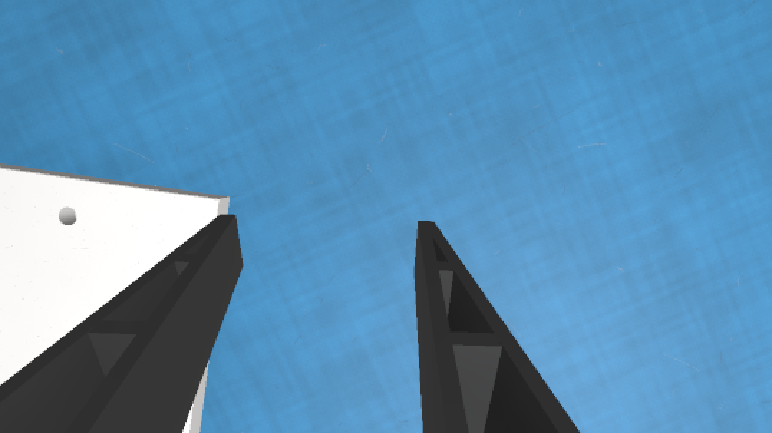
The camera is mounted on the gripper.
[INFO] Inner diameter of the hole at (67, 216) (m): 0.008
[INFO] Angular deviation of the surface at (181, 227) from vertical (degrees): 90
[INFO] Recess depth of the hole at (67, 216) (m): 0.011
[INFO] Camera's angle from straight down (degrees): 6
